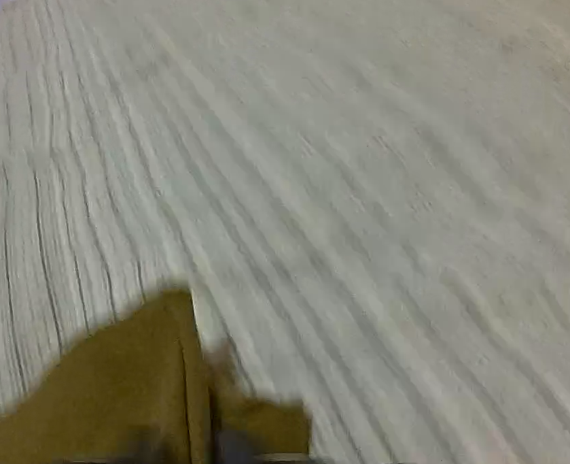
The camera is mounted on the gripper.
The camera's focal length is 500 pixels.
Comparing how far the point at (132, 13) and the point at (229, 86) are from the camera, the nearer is the point at (229, 86).
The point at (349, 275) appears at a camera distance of 8.0 inches.
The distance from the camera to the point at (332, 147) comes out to 10.1 inches.
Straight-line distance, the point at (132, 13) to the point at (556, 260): 18.6 inches.
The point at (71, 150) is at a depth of 13.2 inches.
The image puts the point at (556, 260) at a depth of 7.1 inches.
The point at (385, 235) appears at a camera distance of 8.3 inches.
